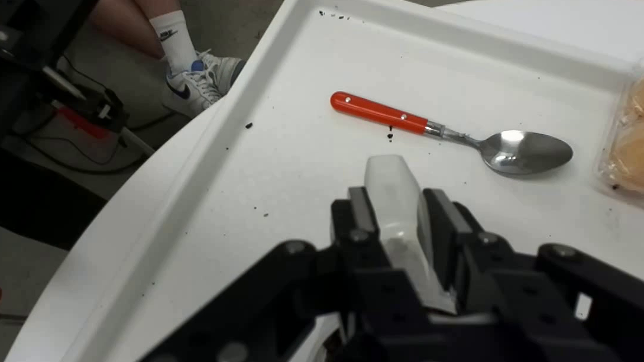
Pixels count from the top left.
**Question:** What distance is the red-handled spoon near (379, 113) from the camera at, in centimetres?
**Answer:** 36.8 cm

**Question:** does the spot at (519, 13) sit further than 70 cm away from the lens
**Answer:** no

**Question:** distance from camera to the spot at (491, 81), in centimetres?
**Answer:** 38.0 cm

